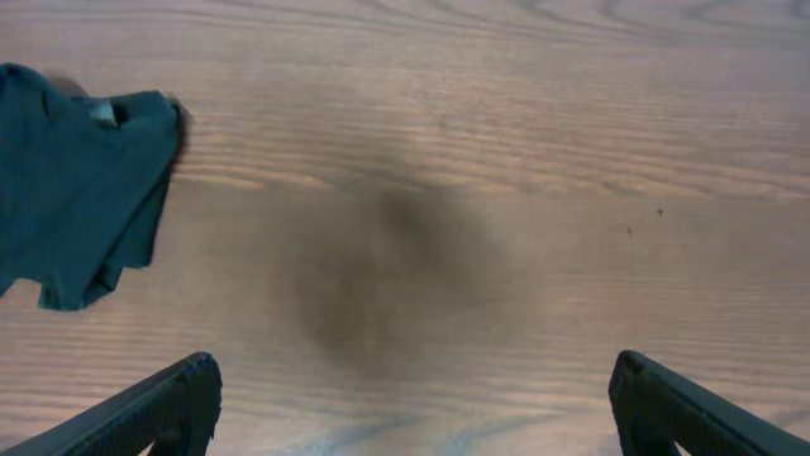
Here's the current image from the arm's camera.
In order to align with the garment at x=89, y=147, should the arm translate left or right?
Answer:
left
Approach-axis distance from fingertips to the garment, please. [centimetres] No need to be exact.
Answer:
25
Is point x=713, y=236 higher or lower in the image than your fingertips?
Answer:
higher
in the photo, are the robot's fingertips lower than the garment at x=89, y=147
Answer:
yes
